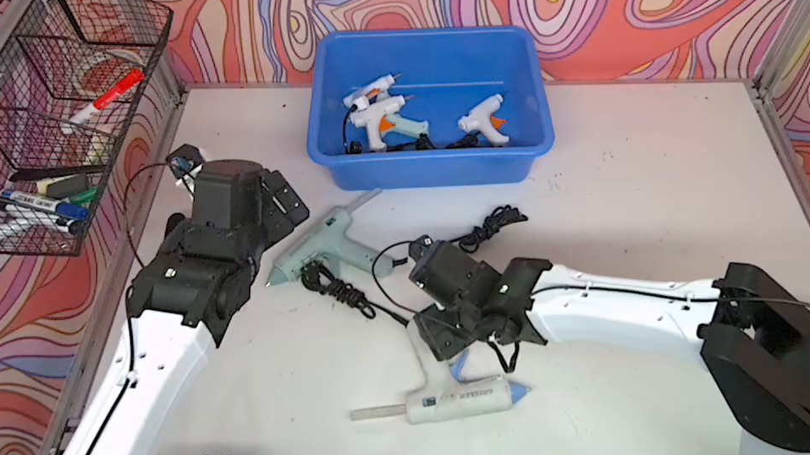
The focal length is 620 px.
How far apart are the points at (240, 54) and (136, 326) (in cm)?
79.8
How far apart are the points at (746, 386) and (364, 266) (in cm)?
60.7
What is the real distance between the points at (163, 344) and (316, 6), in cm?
77.0
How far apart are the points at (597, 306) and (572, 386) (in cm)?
33.9
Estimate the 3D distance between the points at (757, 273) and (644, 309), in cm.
9.4
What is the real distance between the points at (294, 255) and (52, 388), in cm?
37.6
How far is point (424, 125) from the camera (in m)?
1.125
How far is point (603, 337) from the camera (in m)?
0.560
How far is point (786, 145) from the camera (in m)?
1.194
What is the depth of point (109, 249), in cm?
103.7
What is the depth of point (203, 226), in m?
0.569
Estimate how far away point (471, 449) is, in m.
0.815
